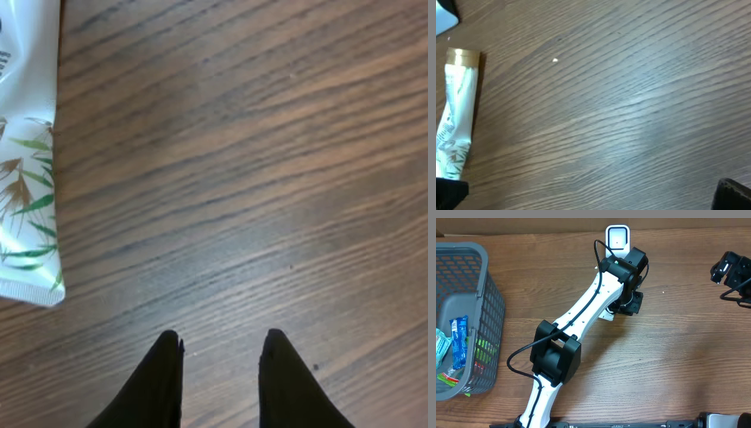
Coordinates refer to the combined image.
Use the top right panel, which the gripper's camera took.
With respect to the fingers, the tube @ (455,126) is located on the left.
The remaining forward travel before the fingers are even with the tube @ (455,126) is 31 centimetres.
